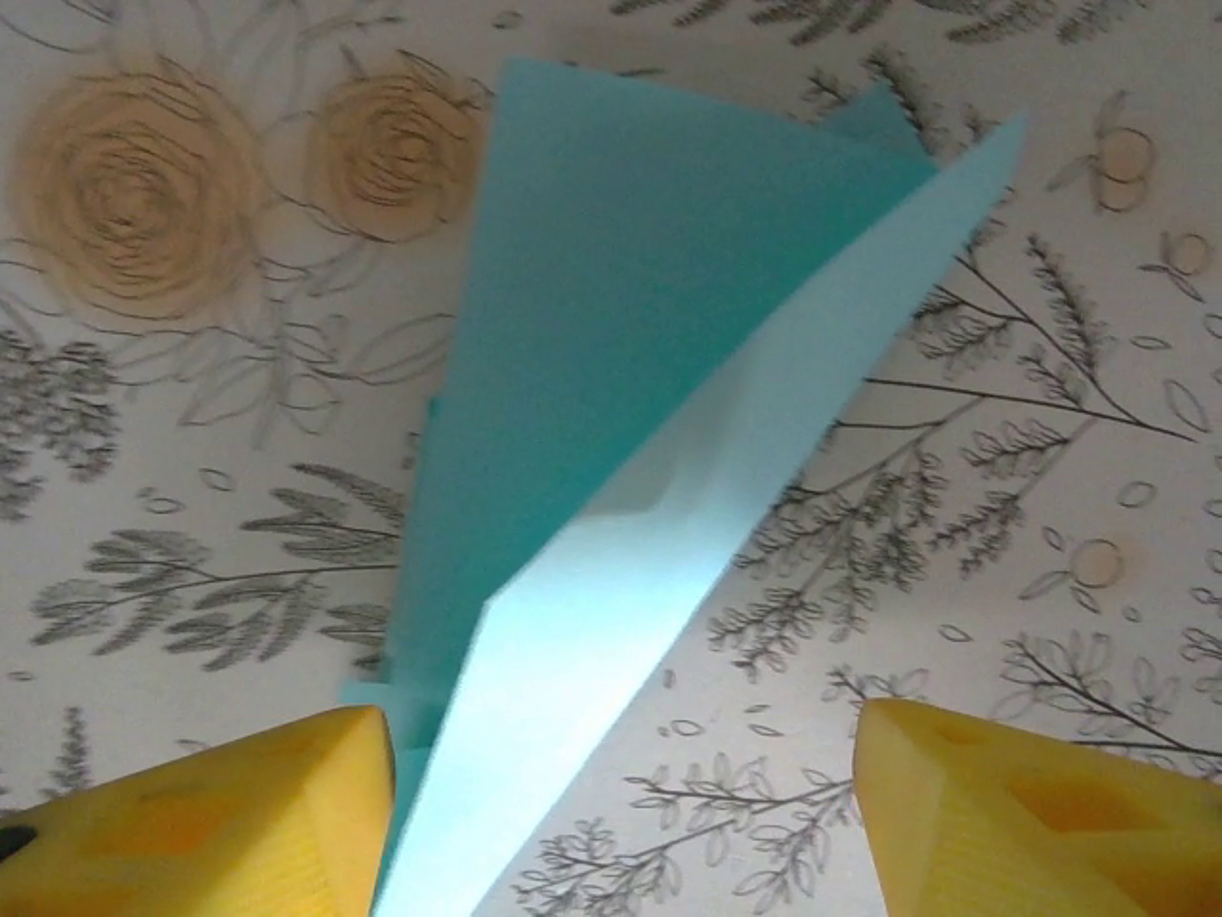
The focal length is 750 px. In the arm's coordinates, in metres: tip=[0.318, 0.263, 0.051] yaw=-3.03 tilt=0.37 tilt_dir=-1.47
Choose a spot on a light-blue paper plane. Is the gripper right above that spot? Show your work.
Light-blue paper plane: pixel (697, 268)
Where the gripper would land: (622, 648)
Offset right in the image ≈ 0.012 m
Offset up in the image ≈ 0.062 m
Image right, in the arm's axes = (cos(yaw), sin(yaw)) = (cos(-3.03), sin(-3.03)) = (-0.994, -0.111)
Image up, in the arm's axes = (-sin(yaw), cos(yaw)) = (0.111, -0.994)
Move = offset right × image right + offset up × image up = 0.012 × (-0.994, -0.111) + 0.062 × (0.111, -0.994) = (-0.005, -0.063) m
Target = tip + move = (0.318, 0.263) + (-0.005, -0.063) = (0.313, 0.200) m
Distance to move = √((-0.005)² + (-0.063)²) = 0.063 m
Lined up (within 0.02 m)? 0.063 ≥ 0.02, so no
